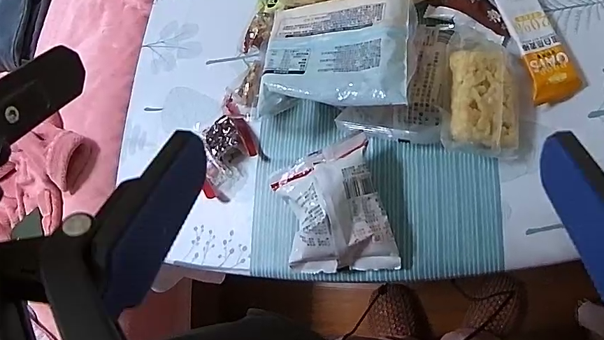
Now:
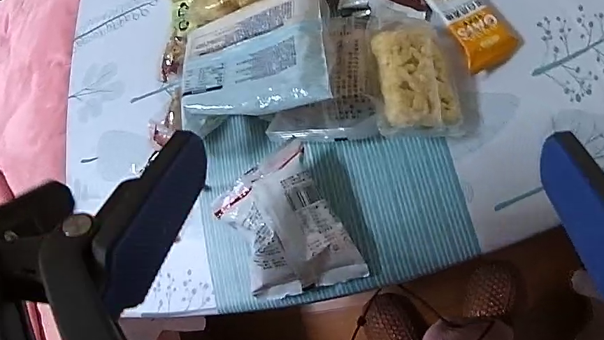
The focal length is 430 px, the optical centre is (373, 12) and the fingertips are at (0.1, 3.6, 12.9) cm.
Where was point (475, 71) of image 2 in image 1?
[538, 103]
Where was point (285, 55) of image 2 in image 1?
[370, 55]
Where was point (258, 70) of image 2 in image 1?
[341, 63]
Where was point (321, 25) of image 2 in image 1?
[408, 33]
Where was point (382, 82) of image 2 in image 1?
[453, 98]
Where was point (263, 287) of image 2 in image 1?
[301, 261]
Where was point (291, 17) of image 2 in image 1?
[381, 19]
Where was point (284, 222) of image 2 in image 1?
[337, 208]
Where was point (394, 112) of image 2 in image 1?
[458, 128]
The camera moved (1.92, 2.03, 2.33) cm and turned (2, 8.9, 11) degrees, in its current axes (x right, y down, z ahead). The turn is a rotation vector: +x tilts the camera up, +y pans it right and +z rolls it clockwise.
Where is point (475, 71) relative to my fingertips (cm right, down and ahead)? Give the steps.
In image 1: (538, 103)
Lens distortion: too large to triangulate
Depth ~ 35.1 cm
Right of the camera ~ 8.6 cm
Down from the camera ~ 4.9 cm
Offset = (right, down, depth) - fingertips = (8.6, 4.9, 35.1) - (0.1, 3.6, 12.9) = (8.5, 1.3, 22.2) cm
Between the fingers? no
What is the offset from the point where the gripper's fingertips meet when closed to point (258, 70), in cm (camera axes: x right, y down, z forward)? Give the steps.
In image 1: (341, 63)
Lens distortion: too large to triangulate
Depth ~ 32.8 cm
Right of the camera ~ -9.1 cm
Down from the camera ~ 4.5 cm
Offset = (right, down, depth) - fingertips = (-9.1, 4.5, 32.8) - (0.1, 3.6, 12.9) = (-9.2, 0.9, 19.9) cm
Between the fingers? no
